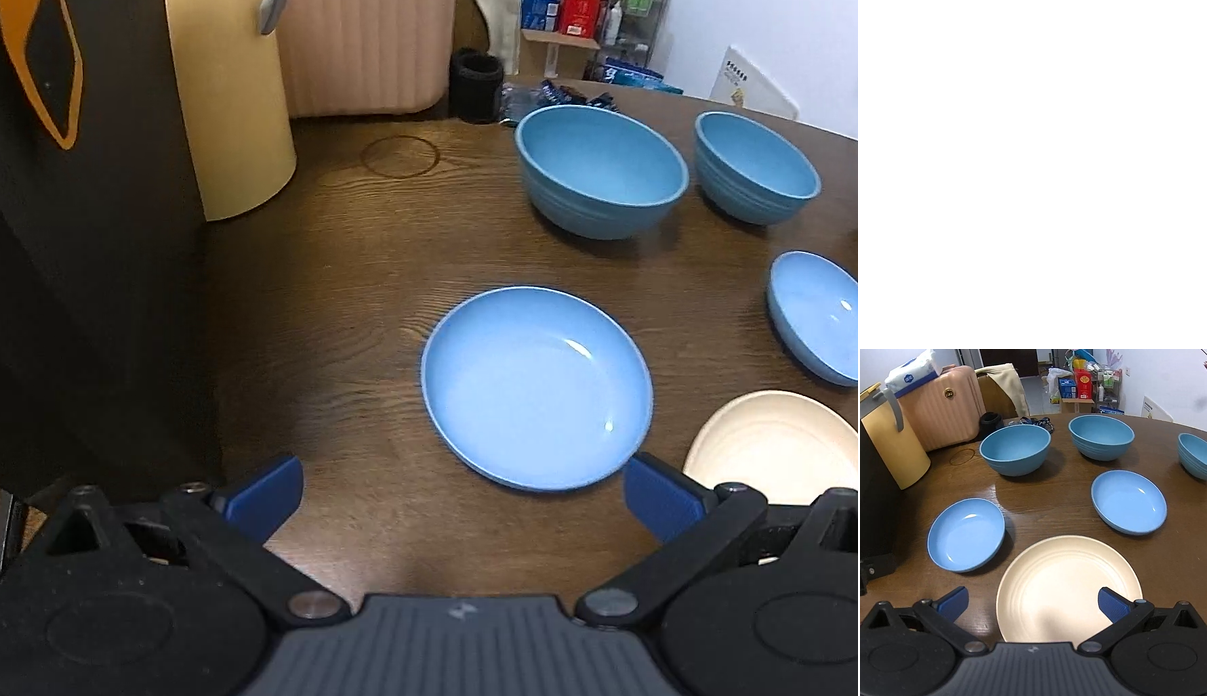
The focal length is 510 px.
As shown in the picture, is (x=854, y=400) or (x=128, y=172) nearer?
(x=128, y=172)

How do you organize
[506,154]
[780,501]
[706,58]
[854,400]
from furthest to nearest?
1. [706,58]
2. [506,154]
3. [854,400]
4. [780,501]

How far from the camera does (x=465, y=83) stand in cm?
49.2

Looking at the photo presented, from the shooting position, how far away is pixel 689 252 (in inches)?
16.79

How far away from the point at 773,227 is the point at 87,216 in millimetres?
600

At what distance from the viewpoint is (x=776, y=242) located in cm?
44.5

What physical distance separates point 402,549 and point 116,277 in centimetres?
21.1

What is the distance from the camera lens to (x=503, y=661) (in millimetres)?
50

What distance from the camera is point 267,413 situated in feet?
1.084

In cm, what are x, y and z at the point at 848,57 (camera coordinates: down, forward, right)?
(-73.3, 78.3, 103.3)

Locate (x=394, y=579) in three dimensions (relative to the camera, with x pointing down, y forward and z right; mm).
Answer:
(133, 272, -21)

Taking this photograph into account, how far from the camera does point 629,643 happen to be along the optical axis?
0.051m

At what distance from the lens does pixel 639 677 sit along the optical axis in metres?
0.045

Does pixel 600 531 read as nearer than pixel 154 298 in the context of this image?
No

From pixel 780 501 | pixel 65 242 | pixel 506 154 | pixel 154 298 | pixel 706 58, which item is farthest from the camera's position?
pixel 706 58

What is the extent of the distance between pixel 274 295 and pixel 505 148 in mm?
291

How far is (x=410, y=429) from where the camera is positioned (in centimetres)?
32.6

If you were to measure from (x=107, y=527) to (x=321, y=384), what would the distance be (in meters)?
0.270

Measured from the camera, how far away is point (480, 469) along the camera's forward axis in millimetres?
281

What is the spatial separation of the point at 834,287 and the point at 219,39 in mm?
590

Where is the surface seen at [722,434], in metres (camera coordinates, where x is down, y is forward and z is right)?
(0.060, 0.301, 0.198)

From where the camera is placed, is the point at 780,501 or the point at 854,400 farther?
the point at 854,400

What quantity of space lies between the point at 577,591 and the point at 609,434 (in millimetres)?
103
